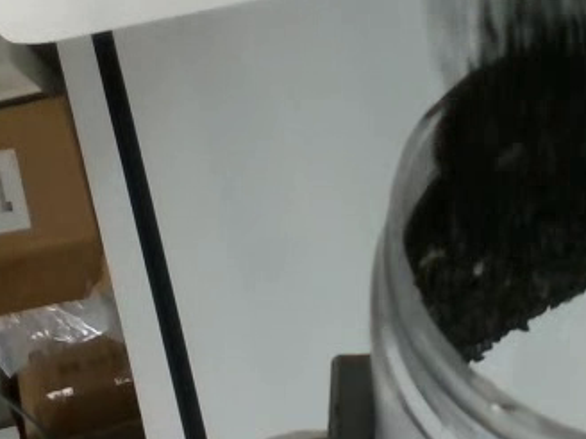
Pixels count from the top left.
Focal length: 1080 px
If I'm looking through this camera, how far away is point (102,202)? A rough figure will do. Approximately 1.12 m.
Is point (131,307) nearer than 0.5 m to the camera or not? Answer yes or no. No.
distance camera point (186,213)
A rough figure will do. Approximately 1.14 m.
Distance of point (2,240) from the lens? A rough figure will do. Approximately 1.30 m.
